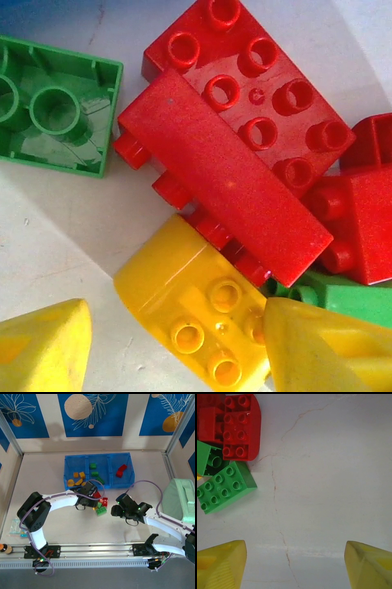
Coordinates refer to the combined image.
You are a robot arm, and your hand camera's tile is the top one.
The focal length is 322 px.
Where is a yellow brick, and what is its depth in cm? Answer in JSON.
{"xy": [192, 314], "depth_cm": 9.4}
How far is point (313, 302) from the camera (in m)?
0.090
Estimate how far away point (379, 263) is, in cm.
8.9
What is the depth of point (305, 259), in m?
0.086
